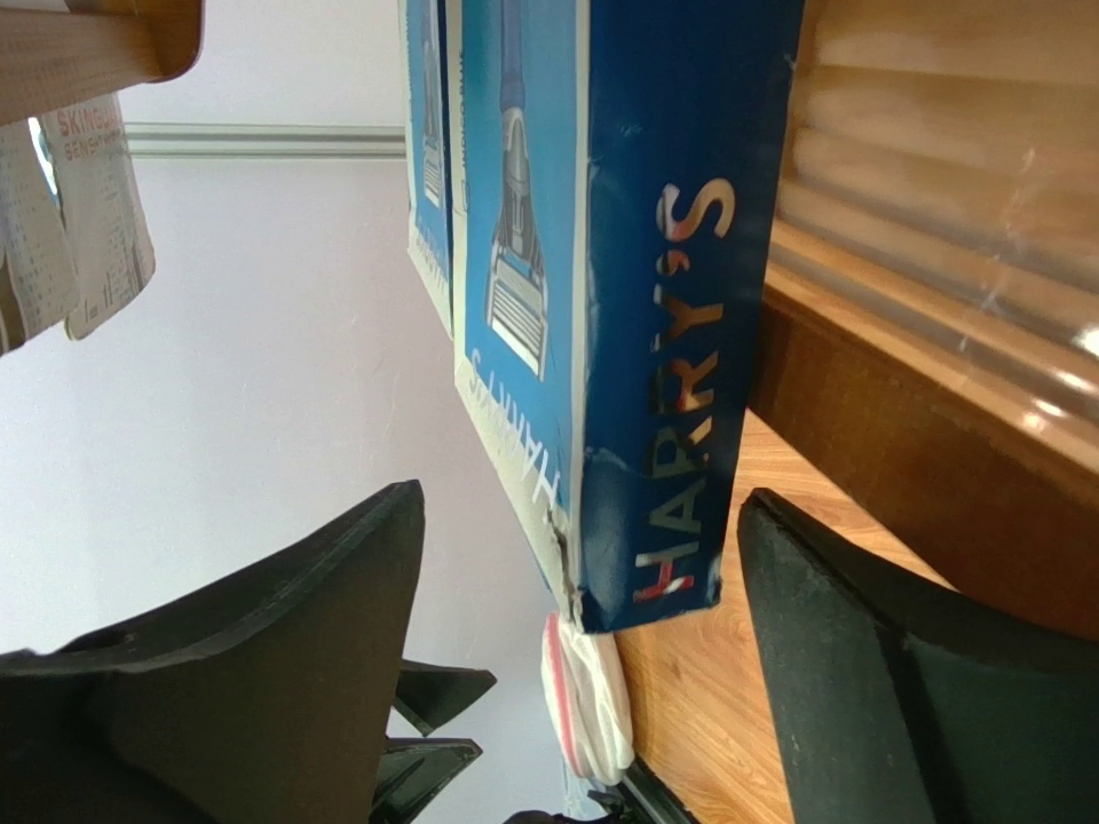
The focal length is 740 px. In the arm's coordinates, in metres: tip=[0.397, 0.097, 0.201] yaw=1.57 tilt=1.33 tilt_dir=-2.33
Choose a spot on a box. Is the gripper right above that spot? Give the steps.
Box: at (619, 98)
Where the gripper would land: (579, 494)
Offset right in the picture ≈ 0.041 m
Offset up in the picture ≈ 0.066 m
Picture right, in the arm's axes = (cos(yaw), sin(yaw)) = (cos(1.57), sin(1.57)) = (0.001, 1.000)
Picture up, in the arm's axes = (-sin(yaw), cos(yaw)) = (-1.000, 0.001)
Move = offset right · picture right + offset up · picture up = 0.041 · (0.001, 1.000) + 0.066 · (-1.000, 0.001) = (-0.066, 0.041) m
New position = tip + move = (0.397, 0.097) + (-0.066, 0.041) = (0.331, 0.138) m
Distance to move = √((-0.066)² + 0.041²) = 0.078 m
Lined up (within 0.02 m)? 0.078 ≥ 0.02, so no
